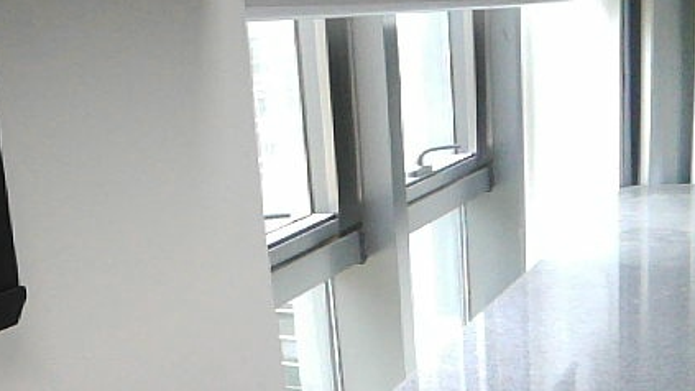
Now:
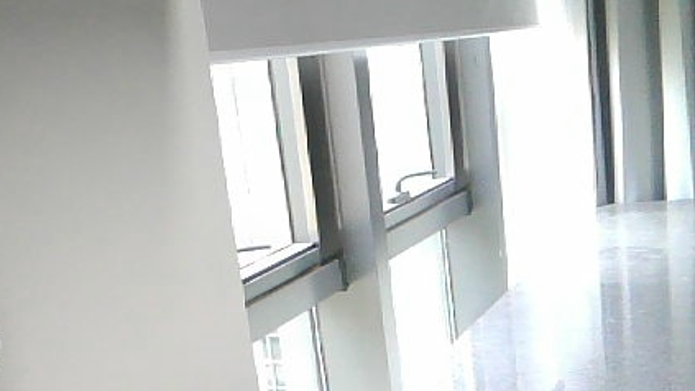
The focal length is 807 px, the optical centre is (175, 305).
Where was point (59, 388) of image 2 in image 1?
[84, 345]
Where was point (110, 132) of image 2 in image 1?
[144, 83]
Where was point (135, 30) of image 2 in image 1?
out of view
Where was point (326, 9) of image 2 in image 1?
out of view
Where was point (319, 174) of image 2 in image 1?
[342, 144]
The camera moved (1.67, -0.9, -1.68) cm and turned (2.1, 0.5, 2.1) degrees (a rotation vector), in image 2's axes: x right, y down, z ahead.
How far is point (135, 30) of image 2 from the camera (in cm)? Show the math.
Same point in image 1: out of view, so can't triangulate
Estimated depth ≈ 67.1 cm
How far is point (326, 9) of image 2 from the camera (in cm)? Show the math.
Same point in image 1: out of view, so can't triangulate
Estimated depth ≈ 123.0 cm
